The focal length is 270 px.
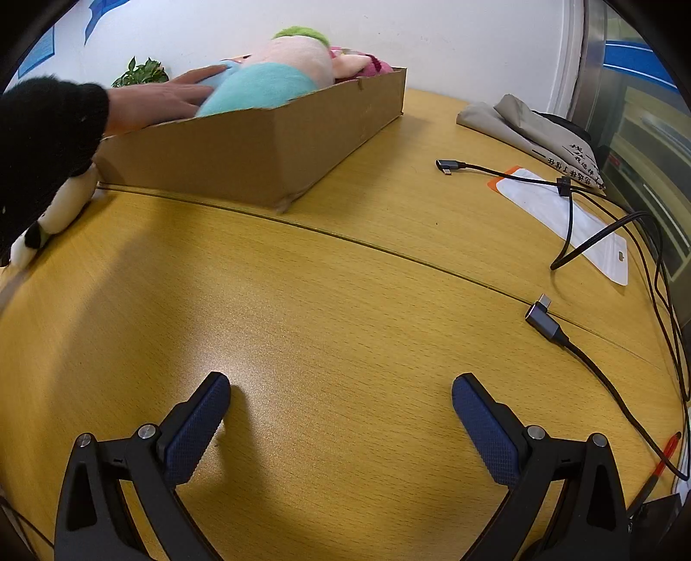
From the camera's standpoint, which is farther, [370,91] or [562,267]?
[370,91]

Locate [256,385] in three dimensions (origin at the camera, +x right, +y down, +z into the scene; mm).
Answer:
(-38, 39, 111)

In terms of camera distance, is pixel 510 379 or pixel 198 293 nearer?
pixel 510 379

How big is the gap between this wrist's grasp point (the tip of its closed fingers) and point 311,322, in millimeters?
29

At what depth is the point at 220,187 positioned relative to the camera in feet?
0.616

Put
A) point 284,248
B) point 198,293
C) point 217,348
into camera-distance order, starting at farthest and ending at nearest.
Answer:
point 284,248 > point 198,293 > point 217,348

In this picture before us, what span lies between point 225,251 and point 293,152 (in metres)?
0.080

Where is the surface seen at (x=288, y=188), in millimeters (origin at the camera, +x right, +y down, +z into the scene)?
(-37, -76, 173)

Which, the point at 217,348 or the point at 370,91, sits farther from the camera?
the point at 370,91

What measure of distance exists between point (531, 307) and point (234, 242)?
0.629 feet

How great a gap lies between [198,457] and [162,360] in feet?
0.225

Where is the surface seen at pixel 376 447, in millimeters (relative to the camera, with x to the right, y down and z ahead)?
(14, 61, 95)

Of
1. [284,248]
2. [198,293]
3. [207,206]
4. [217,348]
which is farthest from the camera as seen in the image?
[207,206]

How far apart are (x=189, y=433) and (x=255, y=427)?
0.118ft

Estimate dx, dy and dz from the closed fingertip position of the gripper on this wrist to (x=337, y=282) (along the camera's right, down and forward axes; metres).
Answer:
(-0.003, -0.045, 0.016)

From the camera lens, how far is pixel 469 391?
89 millimetres

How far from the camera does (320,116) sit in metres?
0.163

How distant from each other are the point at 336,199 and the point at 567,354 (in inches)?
7.62

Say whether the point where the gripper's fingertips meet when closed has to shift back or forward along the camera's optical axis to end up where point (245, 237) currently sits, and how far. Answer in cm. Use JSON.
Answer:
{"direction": "forward", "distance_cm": 4.0}

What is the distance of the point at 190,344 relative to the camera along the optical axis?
122 mm

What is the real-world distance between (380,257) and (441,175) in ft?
0.446

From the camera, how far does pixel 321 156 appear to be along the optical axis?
0.632 feet

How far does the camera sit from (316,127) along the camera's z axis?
0.165 m

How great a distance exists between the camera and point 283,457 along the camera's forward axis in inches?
3.63

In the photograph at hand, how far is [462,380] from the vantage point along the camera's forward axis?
9.6 cm

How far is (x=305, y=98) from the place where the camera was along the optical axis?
5.42 inches

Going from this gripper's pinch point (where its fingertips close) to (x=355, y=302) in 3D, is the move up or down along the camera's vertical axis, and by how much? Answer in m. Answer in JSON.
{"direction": "up", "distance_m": 0.034}
